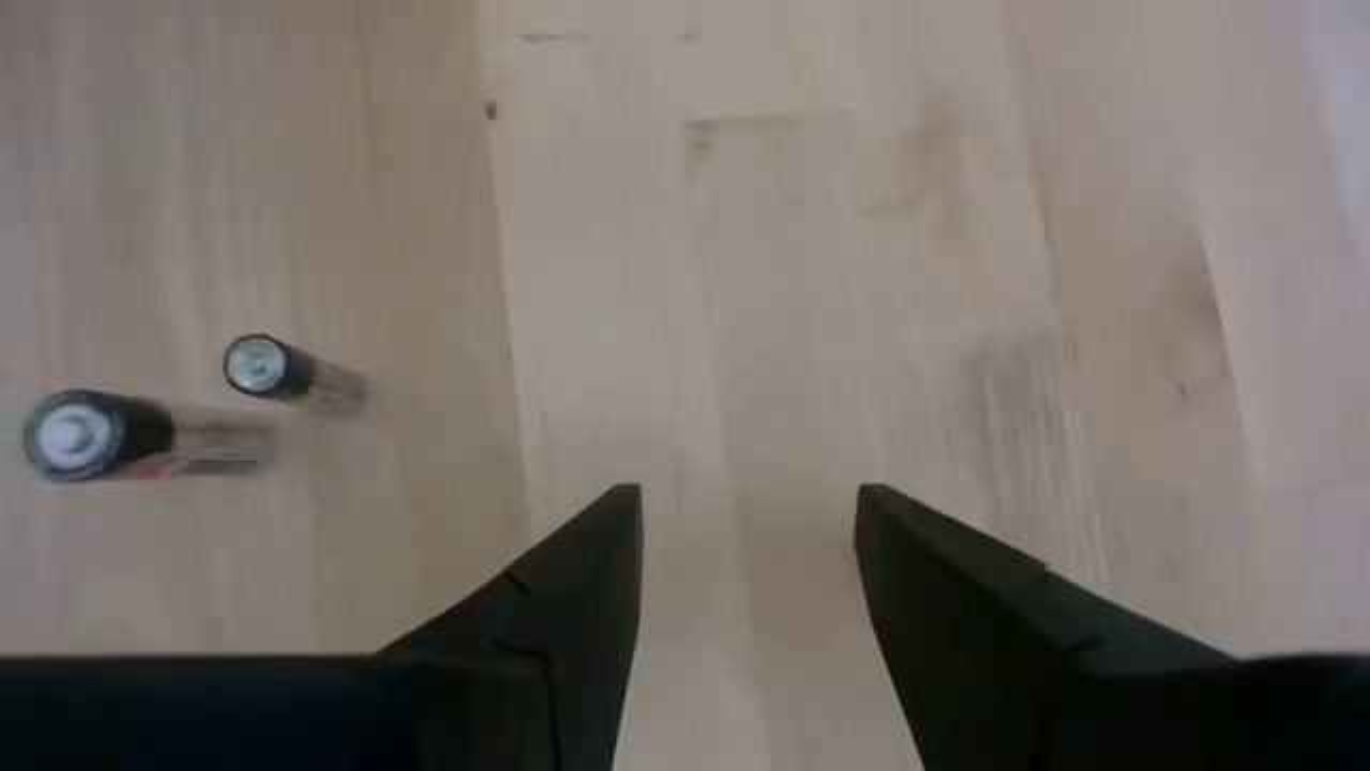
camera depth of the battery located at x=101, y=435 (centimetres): 11
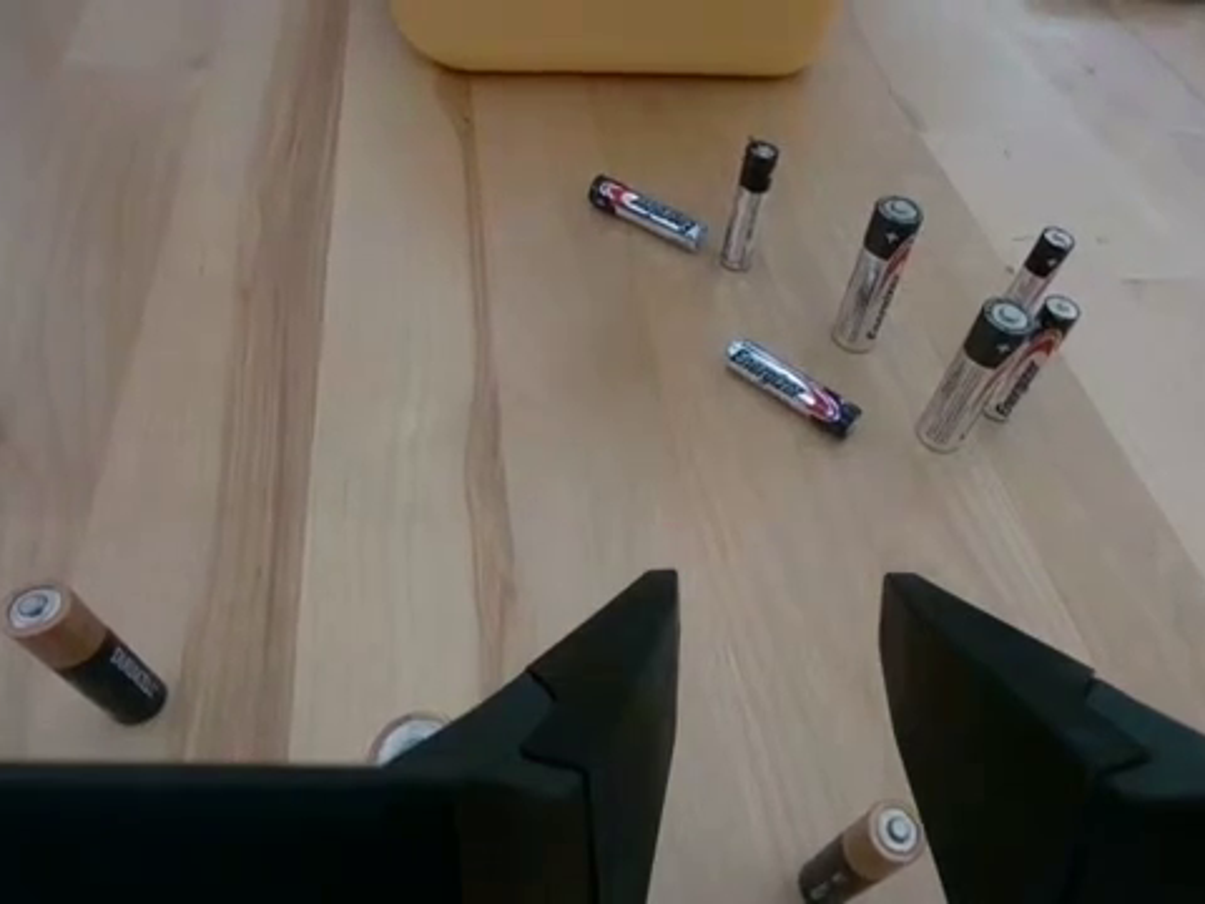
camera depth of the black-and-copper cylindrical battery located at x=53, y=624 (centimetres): 13
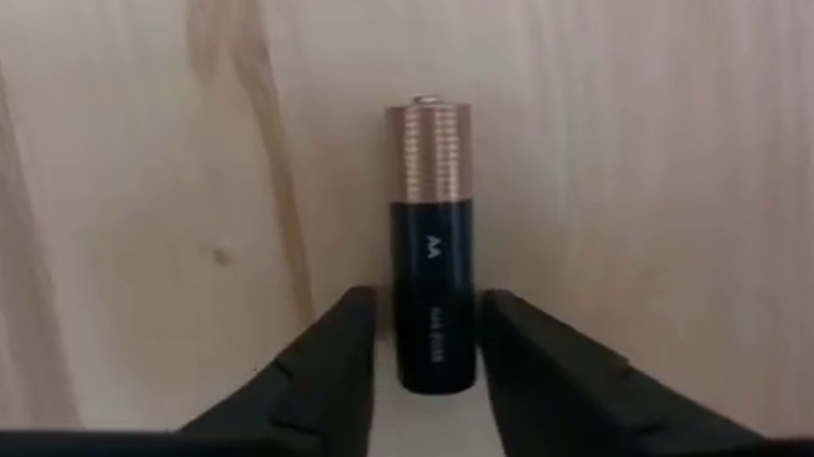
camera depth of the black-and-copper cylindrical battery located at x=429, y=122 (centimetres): 9
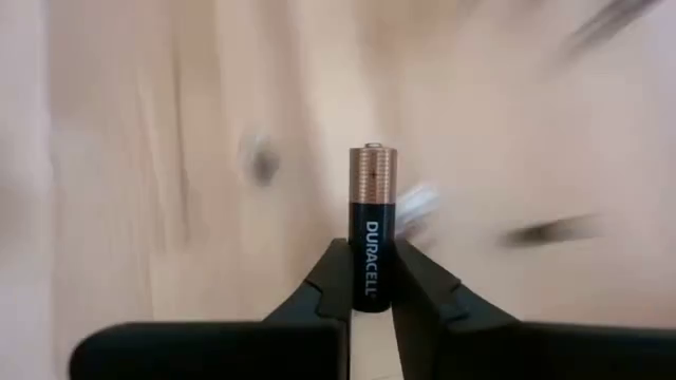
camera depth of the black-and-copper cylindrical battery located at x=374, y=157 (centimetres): 9
